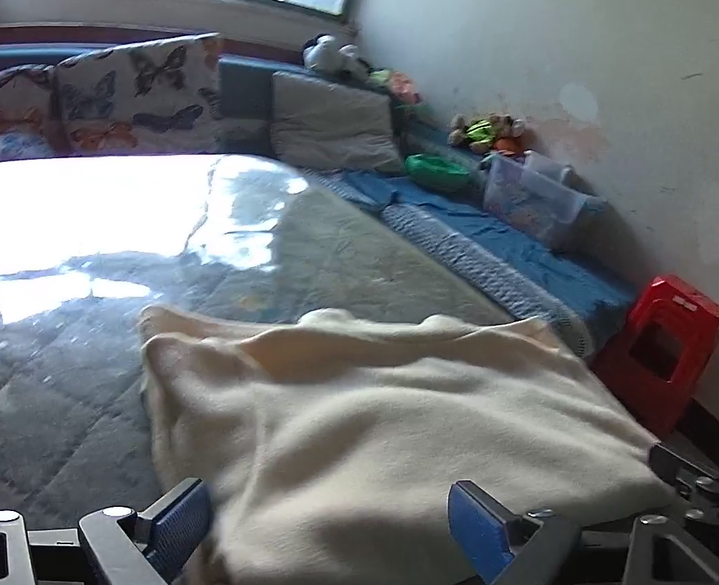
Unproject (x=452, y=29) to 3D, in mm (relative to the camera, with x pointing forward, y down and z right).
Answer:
(2353, -1352, 480)

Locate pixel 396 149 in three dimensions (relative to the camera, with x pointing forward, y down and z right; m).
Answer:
(2.215, -0.633, 0.168)

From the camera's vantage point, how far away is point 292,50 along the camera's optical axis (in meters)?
2.44

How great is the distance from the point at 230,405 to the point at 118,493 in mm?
53

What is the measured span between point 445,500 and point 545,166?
6.152ft

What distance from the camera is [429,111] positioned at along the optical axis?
250.2cm

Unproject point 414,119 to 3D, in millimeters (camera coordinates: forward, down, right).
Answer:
(2392, -840, 268)

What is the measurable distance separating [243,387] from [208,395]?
18 mm

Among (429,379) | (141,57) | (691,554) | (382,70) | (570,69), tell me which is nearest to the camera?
(691,554)

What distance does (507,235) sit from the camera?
179.0cm

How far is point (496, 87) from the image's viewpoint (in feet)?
7.28

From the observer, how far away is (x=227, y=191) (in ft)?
1.58

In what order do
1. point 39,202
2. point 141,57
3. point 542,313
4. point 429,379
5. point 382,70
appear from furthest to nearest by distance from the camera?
point 382,70 > point 141,57 > point 542,313 > point 39,202 > point 429,379

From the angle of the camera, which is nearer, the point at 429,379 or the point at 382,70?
the point at 429,379

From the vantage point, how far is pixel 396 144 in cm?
239.7

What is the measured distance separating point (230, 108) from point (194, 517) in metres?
1.99

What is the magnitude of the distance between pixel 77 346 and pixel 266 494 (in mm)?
138

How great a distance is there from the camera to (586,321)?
1358 mm

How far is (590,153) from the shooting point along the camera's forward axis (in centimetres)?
191.3

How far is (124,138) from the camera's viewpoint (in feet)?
5.07

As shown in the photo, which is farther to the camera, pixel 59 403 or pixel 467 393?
pixel 467 393

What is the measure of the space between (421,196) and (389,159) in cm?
32.0
